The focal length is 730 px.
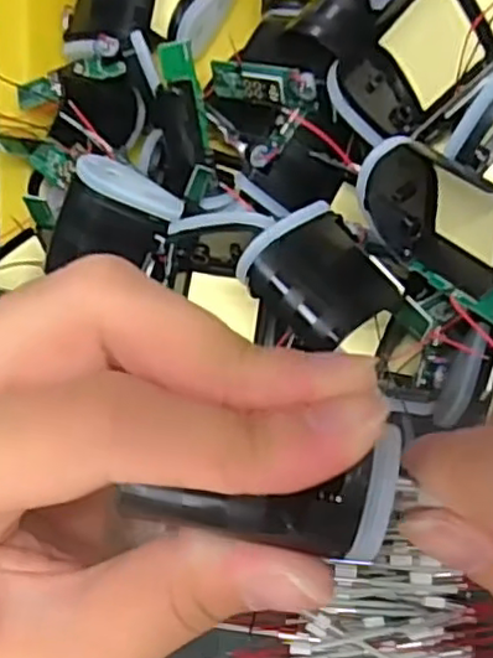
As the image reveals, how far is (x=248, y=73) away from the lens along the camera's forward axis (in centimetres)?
27.5

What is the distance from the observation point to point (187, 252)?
9.74 inches

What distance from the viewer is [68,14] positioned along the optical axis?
325mm

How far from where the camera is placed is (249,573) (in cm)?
10.7

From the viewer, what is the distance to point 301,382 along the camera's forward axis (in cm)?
10.6

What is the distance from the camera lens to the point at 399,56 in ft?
0.800

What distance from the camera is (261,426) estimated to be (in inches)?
3.98

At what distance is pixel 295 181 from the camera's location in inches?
10.90
